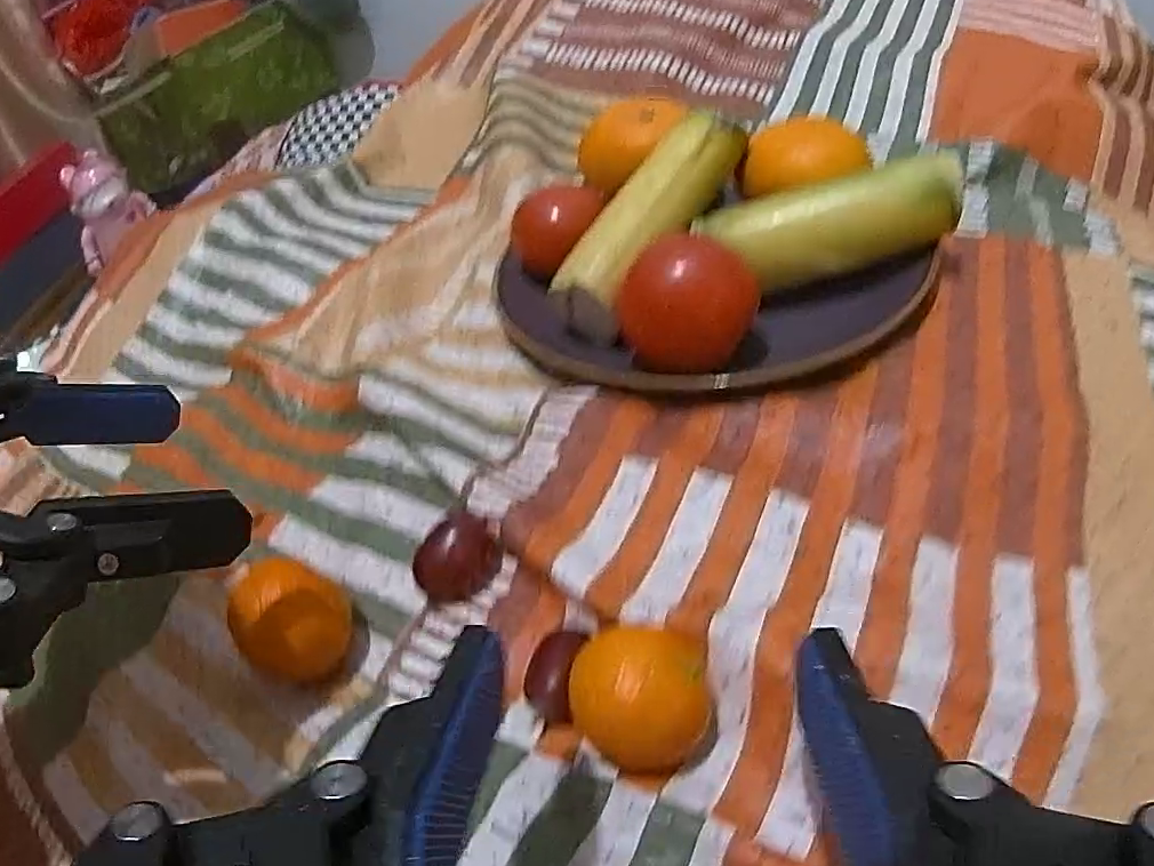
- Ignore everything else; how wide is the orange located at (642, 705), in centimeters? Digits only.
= 3.1
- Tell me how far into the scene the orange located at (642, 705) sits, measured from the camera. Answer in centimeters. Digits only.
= 14.4
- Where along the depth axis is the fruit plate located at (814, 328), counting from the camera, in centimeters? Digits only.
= 24.8
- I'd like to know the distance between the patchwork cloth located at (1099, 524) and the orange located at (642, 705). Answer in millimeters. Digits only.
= 155
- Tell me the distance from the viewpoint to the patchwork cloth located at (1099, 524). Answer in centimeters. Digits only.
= 19.0
